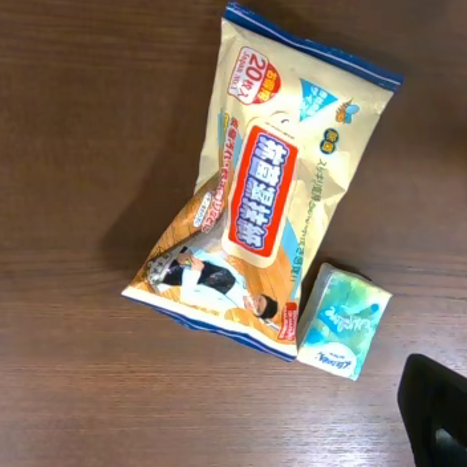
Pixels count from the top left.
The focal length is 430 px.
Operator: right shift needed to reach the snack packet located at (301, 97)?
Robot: Yes
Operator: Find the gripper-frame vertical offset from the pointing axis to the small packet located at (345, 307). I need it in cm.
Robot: 11.9 centimetres down
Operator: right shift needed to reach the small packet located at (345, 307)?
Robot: Yes
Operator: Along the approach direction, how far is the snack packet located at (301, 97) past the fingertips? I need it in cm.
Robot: 24.0 centimetres
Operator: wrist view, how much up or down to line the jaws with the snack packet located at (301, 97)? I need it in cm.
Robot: 2.2 centimetres up
